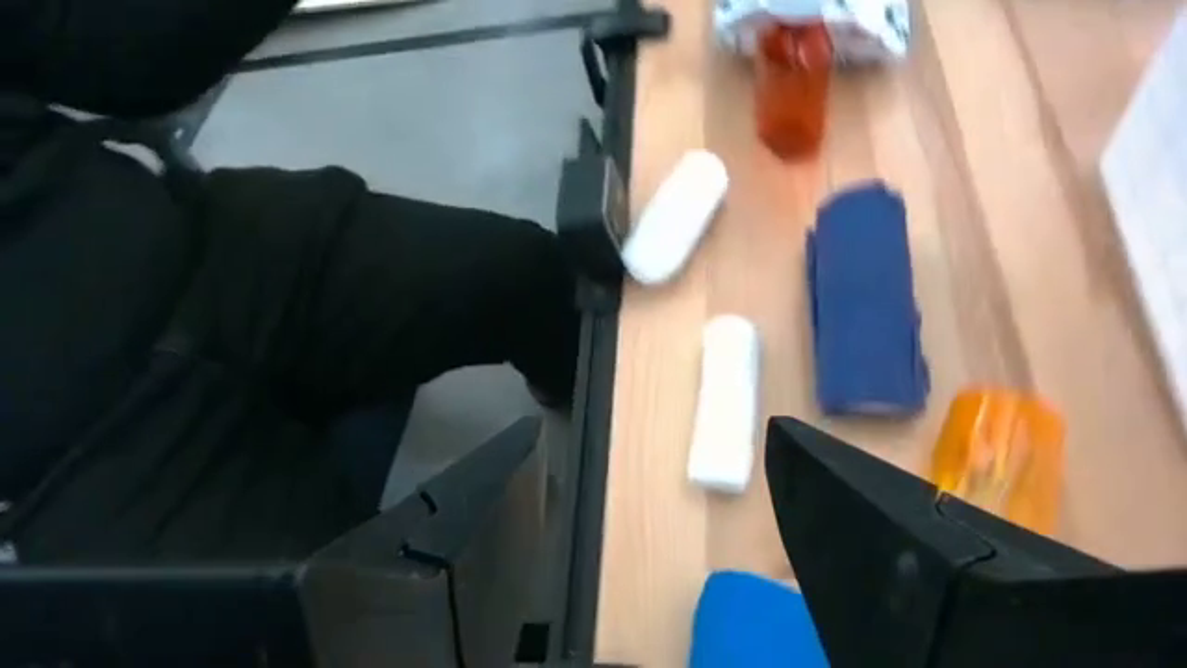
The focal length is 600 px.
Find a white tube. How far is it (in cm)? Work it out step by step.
Pixel: (722, 401)
Edge pixels: (718, 490), (737, 317)
Span in pixels = √((737 - 718)² + (490 - 317)²) = 174 px
Real span ≈ 8.2 cm
Distance from the camera = focal length · real span / span in pixels = 600 · 8.2 / 174 = 28.3 cm
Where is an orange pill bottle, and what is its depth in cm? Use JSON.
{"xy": [998, 448], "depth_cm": 22.4}
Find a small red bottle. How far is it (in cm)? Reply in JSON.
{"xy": [794, 82], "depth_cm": 32.6}
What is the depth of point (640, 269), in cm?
31.7
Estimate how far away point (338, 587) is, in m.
0.039
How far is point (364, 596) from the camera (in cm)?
4.2
